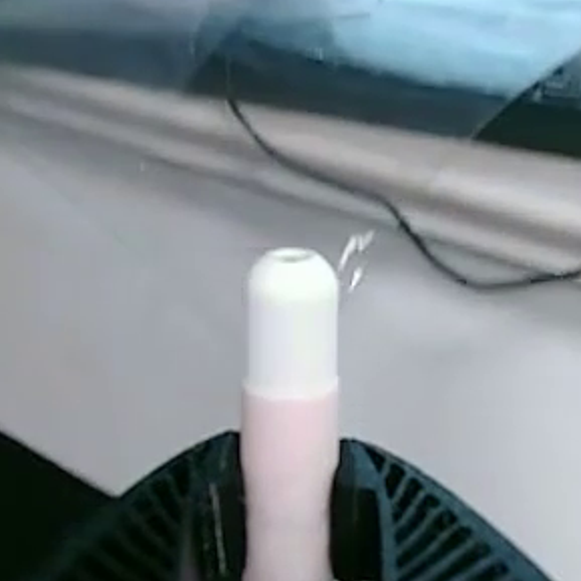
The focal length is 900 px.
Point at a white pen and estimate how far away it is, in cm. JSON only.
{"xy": [290, 382], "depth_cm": 12.4}
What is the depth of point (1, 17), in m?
0.418
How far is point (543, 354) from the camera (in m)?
0.363
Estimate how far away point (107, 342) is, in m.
0.541
